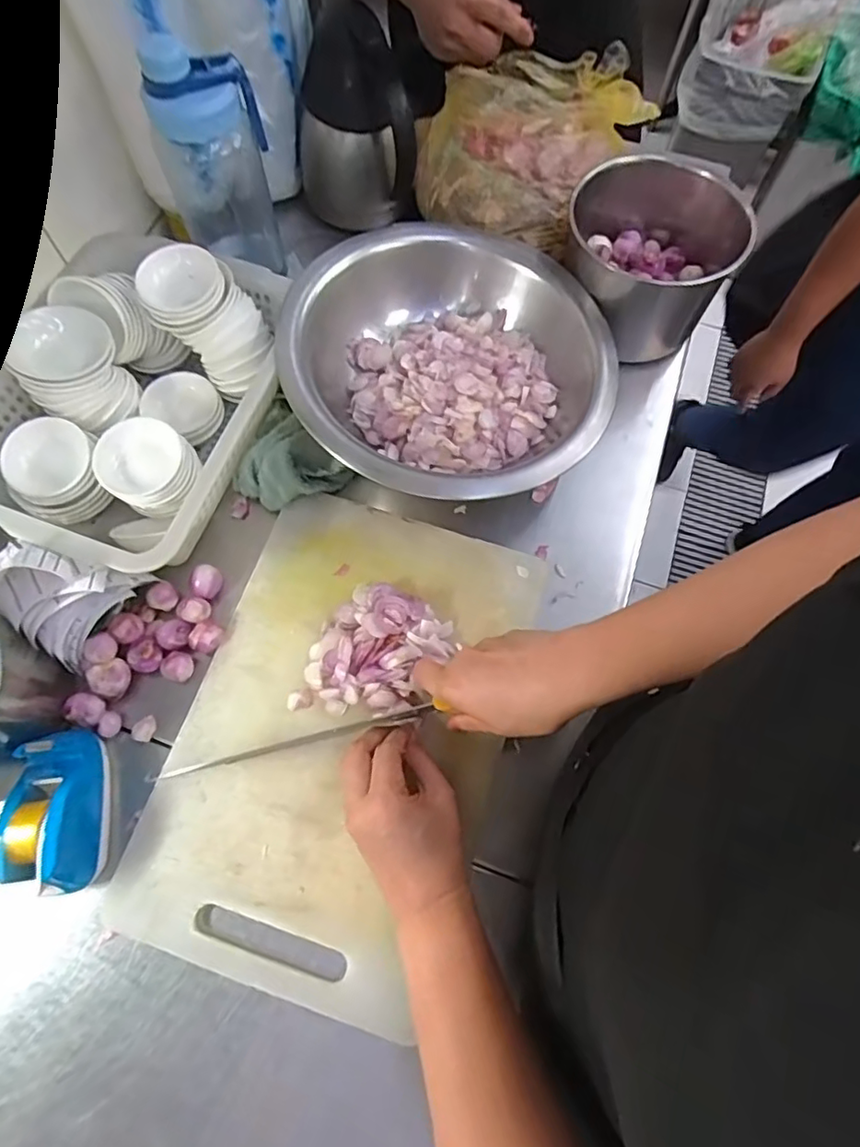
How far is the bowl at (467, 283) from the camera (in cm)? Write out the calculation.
Edge pixels: (275, 361), (617, 361)
Physical size: about 33.2 cm
Size in the image = 617 - 275 = 342 px
Focal length: about 580 px
Distance = focal length * physical size / size in the image = 580 * 33.2 / 342 = 56.3 cm
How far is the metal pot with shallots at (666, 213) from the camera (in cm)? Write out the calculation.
Edge pixels: (656, 153), (656, 362)
Physical size: about 22.0 cm
Size in the image = 362 - 153 = 209 px
Distance = focal length * physical size / size in the image = 580 * 22.0 / 209 = 61.1 cm
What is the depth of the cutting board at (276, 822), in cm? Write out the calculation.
Edge pixels: (398, 517), (255, 990)
Physical size: about 42.1 cm
Size in the image = sqrt((398 - 255)^2 + (990 - 517)^2) = 494 px
Distance = focal length * physical size / size in the image = 580 * 42.1 / 494 = 49.4 cm
